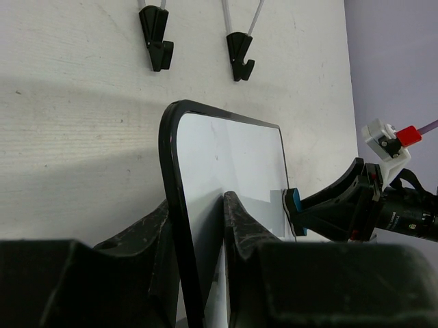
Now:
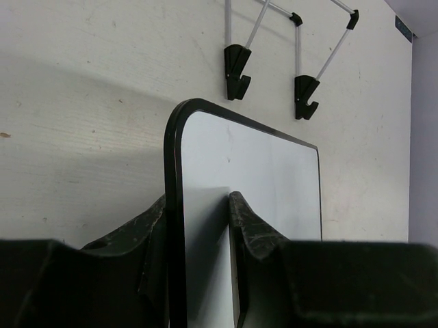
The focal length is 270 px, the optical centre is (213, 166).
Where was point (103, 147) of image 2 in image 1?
[9, 152]
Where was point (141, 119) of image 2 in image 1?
[51, 110]
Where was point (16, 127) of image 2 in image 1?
out of view
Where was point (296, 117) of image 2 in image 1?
[235, 79]
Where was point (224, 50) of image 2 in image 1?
[139, 14]
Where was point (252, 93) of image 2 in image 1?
[180, 60]
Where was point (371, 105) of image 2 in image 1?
[310, 55]
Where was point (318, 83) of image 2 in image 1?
[251, 38]
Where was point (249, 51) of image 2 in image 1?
[166, 12]
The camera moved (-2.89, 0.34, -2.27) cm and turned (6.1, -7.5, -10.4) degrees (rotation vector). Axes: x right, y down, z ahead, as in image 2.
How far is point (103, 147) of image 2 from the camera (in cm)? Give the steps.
Same point in image 1: (9, 152)
Lens distortion: small
Without the rotation = (9, 152) rotated by (-6.1, 7.5, 10.4) degrees = (63, 150)
Parallax in x = 63 - 103 = -40 px
Pixels from centre = 63 - 213 = -150 px
Depth = (focal length * move right - pixels from centre * move ahead) / parallax = (270 * (-2.89) - (-150) * (-2.27)) / (-40) = (-780.3 - 340.5) / (-40) = -1120.8 / (-40) = 28.0 cm
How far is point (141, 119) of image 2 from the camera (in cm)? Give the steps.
Same point in image 1: (51, 110)
Lens distortion: small
Without the rotation = (51, 110) rotated by (-6.1, 7.5, 10.4) degrees = (107, 119)
Parallax in x = 107 - 141 = -34 px
Pixels from centre = 107 - 213 = -106 px
Depth = (focal length * move right - pixels from centre * move ahead) / parallax = (270 * (-2.89) - (-106) * (-2.27)) / (-34) = (-780.3 - 240.62) / (-34) = -1020.92 / (-34) = 30.0 cm
